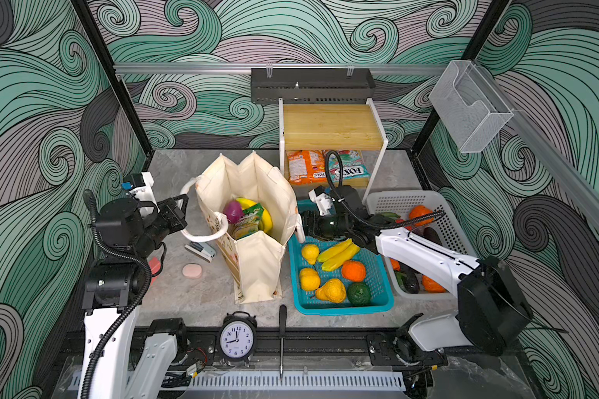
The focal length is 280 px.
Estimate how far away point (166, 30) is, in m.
0.871
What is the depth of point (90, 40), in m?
0.876
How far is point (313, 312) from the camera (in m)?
0.719
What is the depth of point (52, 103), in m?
0.727
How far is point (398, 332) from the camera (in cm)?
67.9
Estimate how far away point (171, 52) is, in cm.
95.3
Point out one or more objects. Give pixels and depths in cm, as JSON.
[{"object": "green avocado", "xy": [358, 292], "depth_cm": 79.7}, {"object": "black base rail", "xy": [192, 346], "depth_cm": 74.7}, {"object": "black handled screwdriver", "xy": [283, 310], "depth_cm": 80.9}, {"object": "white wooden two-tier shelf", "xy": [303, 127], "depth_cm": 82.2}, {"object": "yellow pear front", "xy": [333, 290], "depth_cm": 79.3}, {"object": "orange tangerine", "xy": [354, 270], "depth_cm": 83.3}]
